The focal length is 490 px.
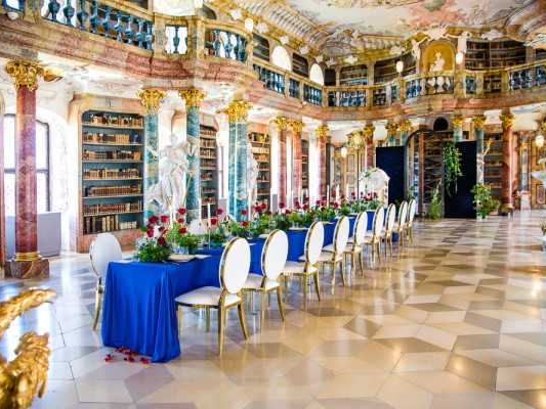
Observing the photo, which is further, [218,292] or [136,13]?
[136,13]

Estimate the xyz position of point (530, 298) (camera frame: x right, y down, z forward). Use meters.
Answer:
(3.23, 1.18, 6.15)

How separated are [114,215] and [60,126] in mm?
2309

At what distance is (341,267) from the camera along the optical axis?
686 cm

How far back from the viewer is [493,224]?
1536 centimetres

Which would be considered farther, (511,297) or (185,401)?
(511,297)

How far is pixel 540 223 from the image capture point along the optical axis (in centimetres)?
1540

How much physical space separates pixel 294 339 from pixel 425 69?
1540 cm

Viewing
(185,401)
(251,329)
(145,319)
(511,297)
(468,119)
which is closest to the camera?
(185,401)

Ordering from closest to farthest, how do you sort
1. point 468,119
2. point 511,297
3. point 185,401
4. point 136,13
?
point 185,401, point 511,297, point 136,13, point 468,119

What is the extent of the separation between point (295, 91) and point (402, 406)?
1291 cm

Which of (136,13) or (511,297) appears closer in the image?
(511,297)

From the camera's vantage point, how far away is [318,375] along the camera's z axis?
3.73m

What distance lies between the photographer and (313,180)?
20248mm

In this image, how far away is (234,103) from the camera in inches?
464

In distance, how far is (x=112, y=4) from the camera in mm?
8363

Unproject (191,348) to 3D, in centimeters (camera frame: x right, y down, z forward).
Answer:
(-74, 130, 439)

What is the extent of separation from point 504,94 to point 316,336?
14.3m

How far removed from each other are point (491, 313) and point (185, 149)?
14.9 ft

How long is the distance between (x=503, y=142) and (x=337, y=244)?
43.6 ft

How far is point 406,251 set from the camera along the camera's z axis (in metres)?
10.2

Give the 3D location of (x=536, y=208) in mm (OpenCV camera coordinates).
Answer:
(11494, 157, 21420)

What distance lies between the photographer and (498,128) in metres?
20.7
